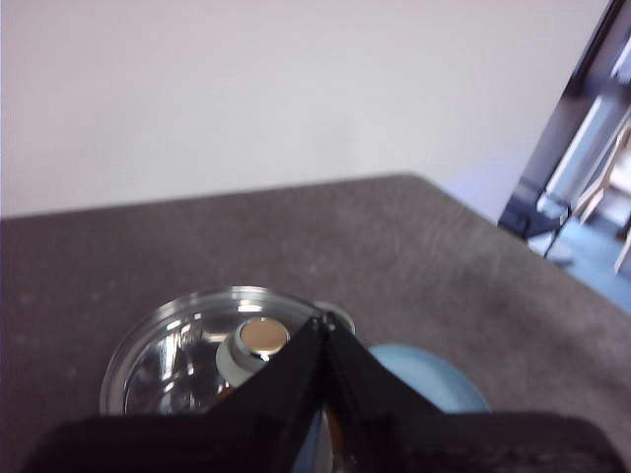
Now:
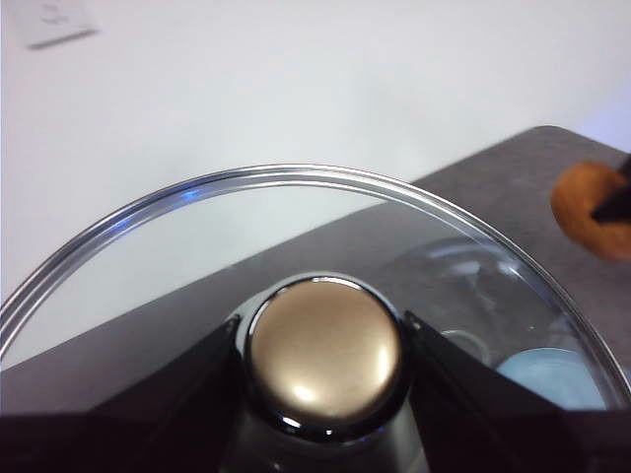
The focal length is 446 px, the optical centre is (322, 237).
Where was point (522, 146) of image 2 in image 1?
[394, 183]
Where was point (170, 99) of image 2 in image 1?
out of view
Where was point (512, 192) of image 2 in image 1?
[381, 217]
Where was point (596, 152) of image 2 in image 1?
[453, 205]
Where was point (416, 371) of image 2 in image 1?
on the gripper
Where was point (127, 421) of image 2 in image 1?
on the gripper
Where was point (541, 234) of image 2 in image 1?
[402, 256]
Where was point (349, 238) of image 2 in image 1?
[217, 217]
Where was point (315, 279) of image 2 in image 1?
moved
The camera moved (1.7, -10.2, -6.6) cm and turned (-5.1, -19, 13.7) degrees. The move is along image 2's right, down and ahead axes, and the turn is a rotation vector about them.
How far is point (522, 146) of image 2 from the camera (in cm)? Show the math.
In image 1: (394, 183)
Lens distortion: small
Corrected for the turn = (394, 183) rotated by (5.1, 19, -13.7) degrees = (539, 97)
Disparity in y = 97 - 146 = -49 px
Pixels from centre = 97 - 237 = -140 px
Depth = (focal length · move down - pixels from centre · move ahead) / disparity = (446 · (-10.2) - (-140) · (-6.6)) / (-49) = (-4549.2 - 924) / (-49) = -5473.2 / (-49) = 111.7 cm
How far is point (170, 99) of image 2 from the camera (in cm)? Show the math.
In image 1: out of view, so can't triangulate
Depth by eye ≈ 70.2 cm
